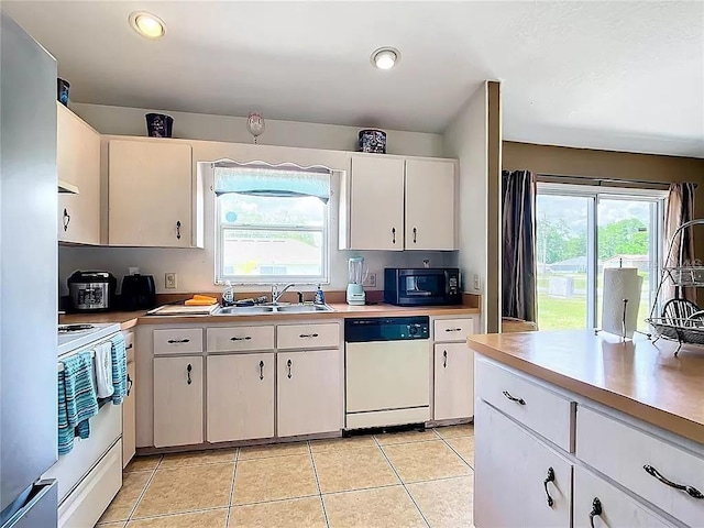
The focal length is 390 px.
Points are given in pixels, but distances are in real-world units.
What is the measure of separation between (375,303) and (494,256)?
997 mm

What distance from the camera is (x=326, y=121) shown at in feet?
10.5

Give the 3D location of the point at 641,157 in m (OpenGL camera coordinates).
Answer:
(2.94, 1.08, -3.96)

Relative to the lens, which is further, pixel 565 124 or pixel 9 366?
pixel 565 124

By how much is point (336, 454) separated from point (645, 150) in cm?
409

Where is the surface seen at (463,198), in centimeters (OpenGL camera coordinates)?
(87, 51, -305)

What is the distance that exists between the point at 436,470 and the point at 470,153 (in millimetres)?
2194

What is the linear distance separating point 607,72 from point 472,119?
0.91m

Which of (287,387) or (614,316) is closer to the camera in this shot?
(614,316)

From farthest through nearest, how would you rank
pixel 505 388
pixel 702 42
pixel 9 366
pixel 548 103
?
pixel 548 103 > pixel 702 42 > pixel 505 388 > pixel 9 366

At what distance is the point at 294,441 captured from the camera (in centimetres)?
260

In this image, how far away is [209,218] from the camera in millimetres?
2994

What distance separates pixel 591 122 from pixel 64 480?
4.18 m

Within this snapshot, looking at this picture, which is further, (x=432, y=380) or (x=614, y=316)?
(x=432, y=380)

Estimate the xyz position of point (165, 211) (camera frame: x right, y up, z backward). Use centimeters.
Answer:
(-127, 36, -266)

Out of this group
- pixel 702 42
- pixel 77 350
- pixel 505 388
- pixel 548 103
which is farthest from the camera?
pixel 548 103

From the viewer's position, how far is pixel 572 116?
127 inches

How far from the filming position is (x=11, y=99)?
902 millimetres

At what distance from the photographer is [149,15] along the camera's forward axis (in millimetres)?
2123

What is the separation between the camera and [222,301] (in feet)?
9.64

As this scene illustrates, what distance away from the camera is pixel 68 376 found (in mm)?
1462

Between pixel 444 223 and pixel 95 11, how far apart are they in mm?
2570

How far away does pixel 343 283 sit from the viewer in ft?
10.7
